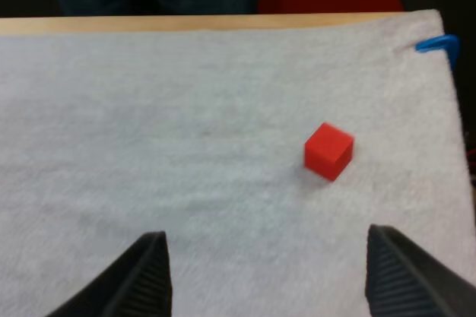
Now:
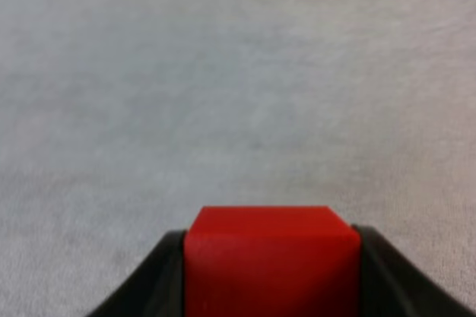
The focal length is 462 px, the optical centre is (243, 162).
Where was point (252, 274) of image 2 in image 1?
out of view
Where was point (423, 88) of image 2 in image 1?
[335, 88]
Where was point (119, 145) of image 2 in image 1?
[96, 141]
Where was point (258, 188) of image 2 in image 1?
[204, 162]
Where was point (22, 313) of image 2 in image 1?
[3, 261]
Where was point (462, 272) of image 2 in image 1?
[371, 210]
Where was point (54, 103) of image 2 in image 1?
[51, 118]
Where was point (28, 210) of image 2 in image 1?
[20, 189]
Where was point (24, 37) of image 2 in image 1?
[35, 79]
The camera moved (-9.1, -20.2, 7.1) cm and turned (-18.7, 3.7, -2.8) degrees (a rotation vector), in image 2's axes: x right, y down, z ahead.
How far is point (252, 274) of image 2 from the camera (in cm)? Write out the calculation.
In image 1: out of view, so can't triangulate
Depth by eye ~ 11.1 cm
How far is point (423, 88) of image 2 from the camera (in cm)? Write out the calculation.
In image 1: (335, 88)
Lens distortion: small
Corrected for the turn = (335, 88) rotated by (18.7, -3.7, 2.8) degrees = (321, -75)
Shift in y = -75 - 88 = -163 px
Pixels from centre = -75 - 162 = -237 px
Depth = (focal length * move down - pixels from centre * move ahead) / shift = (462 * (-20.2) - (-237) * 7.1) / (-163) = (-9332.4 - (-1682.7)) / (-163) = -7649.7 / (-163) = 46.9 cm
